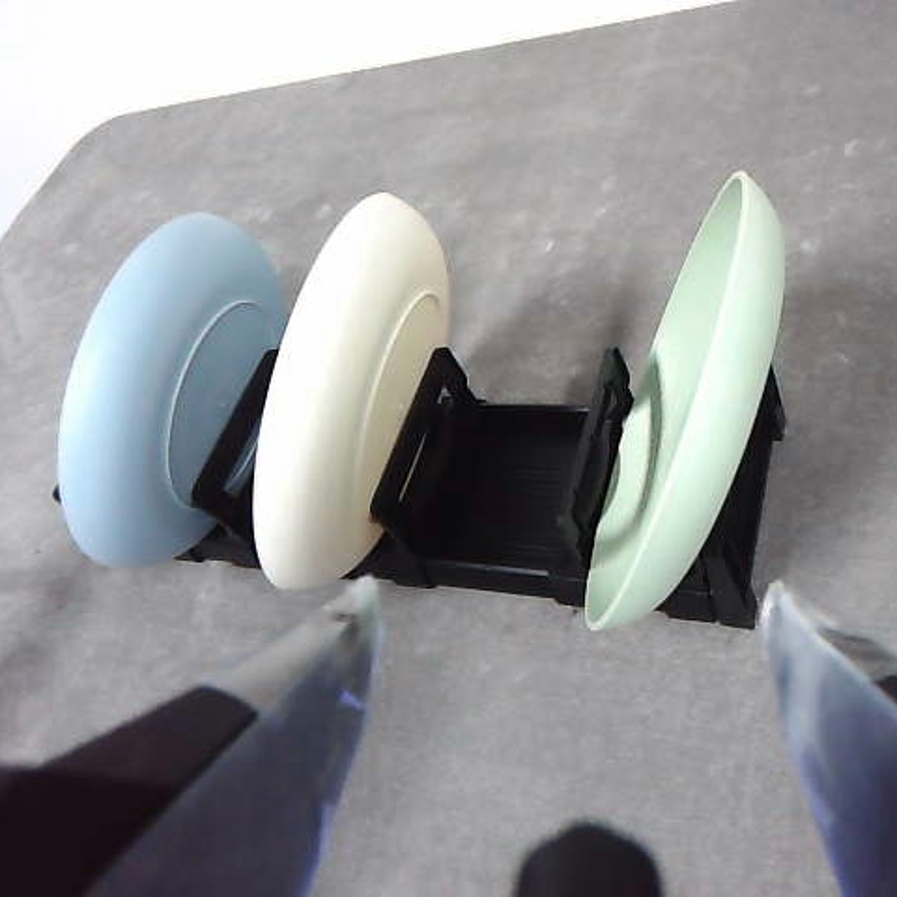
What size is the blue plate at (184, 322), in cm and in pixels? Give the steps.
True size ≈ 19.0 cm
Opposite edges: (100, 562), (223, 221)
Apparent size = √((223 - 100)² + (562 - 221)²) = 363 px
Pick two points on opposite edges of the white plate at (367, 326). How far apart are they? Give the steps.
True size ≈ 18.1 cm
Opposite edges: (281, 585), (410, 206)
Apparent size = √((410 - 281)² + (585 - 206)²) = 400 px
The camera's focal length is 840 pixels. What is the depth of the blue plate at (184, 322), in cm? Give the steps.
Depth = focal length · true size / apparent size = 840 · 19.0 / 363 = 44.0 cm
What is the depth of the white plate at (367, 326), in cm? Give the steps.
Depth = focal length · true size / apparent size = 840 · 18.1 / 400 = 38.0 cm
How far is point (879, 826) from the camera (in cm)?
9.6
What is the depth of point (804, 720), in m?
0.116
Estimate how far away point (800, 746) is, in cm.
11.8
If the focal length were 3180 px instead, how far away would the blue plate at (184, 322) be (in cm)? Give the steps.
Depth = focal length · true size / apparent size = 3180 · 19.0 / 363 = 166.4 cm
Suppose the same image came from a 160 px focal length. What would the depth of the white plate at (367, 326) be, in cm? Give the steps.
Depth = focal length · true size / apparent size = 160 · 18.1 / 400 = 7.2 cm
